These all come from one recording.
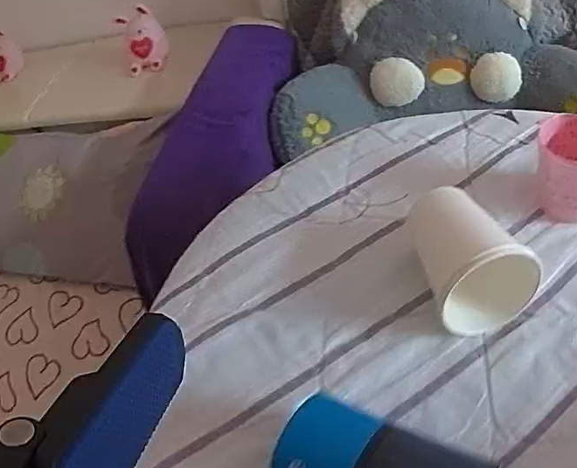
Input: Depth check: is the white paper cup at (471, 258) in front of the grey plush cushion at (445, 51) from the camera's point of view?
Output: yes
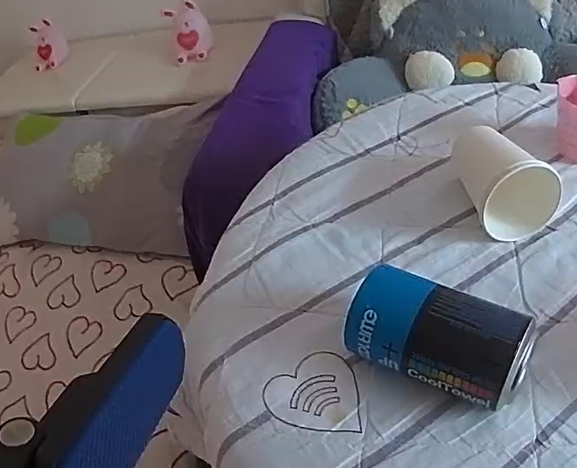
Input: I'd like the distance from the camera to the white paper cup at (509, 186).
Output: 40.4cm
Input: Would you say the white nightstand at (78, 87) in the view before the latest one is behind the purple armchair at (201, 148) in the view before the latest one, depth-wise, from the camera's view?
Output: yes
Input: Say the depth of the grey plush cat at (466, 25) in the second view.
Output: 96.8cm
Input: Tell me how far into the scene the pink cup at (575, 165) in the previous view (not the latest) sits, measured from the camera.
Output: 36.0cm
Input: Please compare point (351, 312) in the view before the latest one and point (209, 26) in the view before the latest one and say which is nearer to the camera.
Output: point (351, 312) in the view before the latest one
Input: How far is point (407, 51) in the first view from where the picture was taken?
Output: 91.6cm
